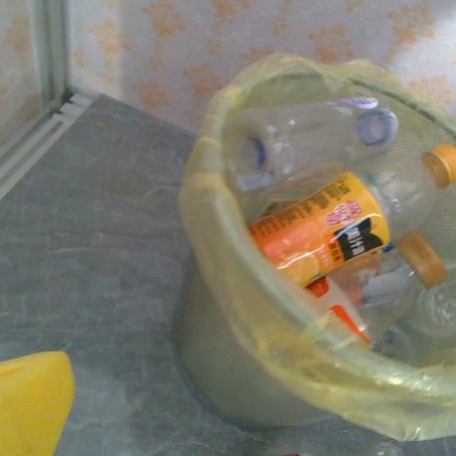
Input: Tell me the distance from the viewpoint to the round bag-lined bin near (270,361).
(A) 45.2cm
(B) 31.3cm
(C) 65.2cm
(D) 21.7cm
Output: D
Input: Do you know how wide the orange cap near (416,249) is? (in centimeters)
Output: 1.8cm
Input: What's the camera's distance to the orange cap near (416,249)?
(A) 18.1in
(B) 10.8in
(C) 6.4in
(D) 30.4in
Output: B
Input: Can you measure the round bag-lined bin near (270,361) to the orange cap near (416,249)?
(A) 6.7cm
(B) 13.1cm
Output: B
